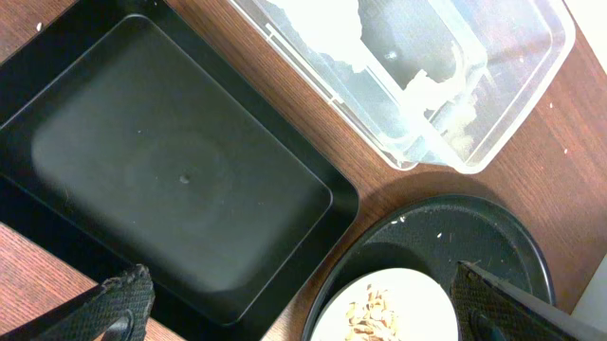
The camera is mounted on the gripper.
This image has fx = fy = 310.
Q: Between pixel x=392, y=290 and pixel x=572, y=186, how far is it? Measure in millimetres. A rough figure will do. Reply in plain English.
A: Roughly 338 millimetres in a straight line.
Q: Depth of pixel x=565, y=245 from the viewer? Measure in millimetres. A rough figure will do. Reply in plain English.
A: Approximately 447 millimetres.
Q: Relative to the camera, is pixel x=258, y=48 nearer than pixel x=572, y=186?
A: Yes.
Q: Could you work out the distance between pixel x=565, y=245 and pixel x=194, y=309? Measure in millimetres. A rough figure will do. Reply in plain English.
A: Roughly 512 millimetres in a straight line.
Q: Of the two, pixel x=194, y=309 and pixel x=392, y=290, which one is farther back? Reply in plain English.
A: I'd go with pixel x=392, y=290.
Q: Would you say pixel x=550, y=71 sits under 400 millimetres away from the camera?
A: Yes.
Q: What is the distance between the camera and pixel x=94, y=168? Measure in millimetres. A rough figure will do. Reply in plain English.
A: 252 millimetres or so.
